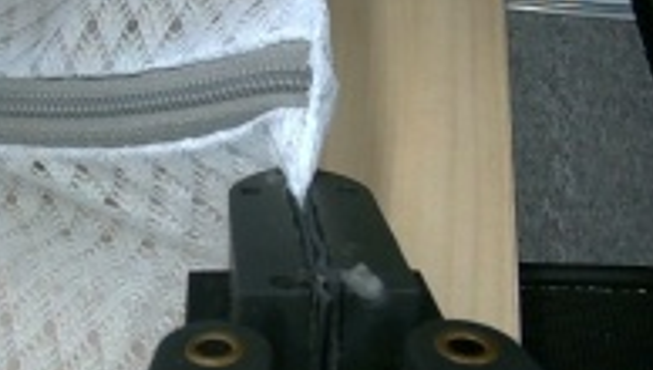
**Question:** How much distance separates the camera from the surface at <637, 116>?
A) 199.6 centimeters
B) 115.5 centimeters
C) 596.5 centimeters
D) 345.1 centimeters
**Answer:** B)

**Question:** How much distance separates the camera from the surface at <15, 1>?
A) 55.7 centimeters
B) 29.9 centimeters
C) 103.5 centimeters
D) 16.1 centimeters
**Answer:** D)

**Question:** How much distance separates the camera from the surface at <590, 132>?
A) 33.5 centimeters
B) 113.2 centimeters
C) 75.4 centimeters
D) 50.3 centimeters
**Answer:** B)

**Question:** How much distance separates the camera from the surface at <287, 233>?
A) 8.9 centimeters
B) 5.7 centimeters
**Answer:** A)

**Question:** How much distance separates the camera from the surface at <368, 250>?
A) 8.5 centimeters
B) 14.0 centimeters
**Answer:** A)

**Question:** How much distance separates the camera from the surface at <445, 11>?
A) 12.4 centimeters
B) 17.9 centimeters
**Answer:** B)

